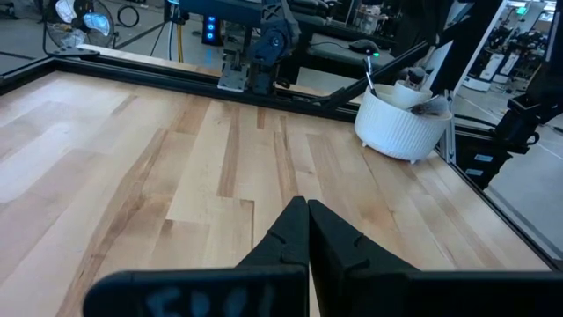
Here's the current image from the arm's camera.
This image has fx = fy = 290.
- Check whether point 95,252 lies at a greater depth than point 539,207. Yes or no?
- no
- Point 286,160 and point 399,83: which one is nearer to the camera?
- point 286,160
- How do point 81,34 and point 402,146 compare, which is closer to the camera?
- point 402,146
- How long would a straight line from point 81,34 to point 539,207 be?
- approx. 395.3 cm
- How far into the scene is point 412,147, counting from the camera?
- approx. 46.3 cm
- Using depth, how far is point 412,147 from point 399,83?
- approx. 11.1 cm
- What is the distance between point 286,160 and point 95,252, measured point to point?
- approx. 25.3 cm
